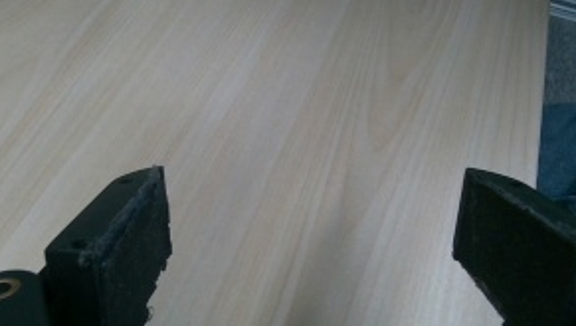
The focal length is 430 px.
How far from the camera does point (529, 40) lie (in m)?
0.232

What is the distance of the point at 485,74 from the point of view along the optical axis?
218 millimetres

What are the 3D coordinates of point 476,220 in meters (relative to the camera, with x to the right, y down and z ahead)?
(0.041, 0.013, 0.094)

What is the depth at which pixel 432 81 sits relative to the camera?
0.213m

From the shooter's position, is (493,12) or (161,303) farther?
(493,12)

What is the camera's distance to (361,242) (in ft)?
0.555

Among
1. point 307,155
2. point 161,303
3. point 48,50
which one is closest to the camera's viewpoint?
point 161,303

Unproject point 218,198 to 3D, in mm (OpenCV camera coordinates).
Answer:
(-28, 15, 174)

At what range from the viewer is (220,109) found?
0.197 meters

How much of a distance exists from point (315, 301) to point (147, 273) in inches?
3.37

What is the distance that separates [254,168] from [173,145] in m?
0.037

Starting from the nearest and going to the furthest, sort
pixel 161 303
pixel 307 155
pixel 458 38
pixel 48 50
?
pixel 161 303 → pixel 307 155 → pixel 48 50 → pixel 458 38

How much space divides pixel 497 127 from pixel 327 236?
99 mm

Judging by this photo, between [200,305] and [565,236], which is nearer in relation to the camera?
[565,236]

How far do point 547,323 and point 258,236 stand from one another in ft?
0.358

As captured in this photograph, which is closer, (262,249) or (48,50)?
(262,249)

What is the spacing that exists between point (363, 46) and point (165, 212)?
0.158 m

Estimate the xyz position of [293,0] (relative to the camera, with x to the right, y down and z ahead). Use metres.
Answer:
(0.003, -0.089, 0.237)

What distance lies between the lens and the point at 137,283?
8.0 cm

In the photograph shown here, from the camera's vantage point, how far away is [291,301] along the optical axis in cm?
15.6

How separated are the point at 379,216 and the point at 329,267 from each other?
1.20 inches

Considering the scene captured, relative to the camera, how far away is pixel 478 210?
93mm

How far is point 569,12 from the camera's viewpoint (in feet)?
4.207
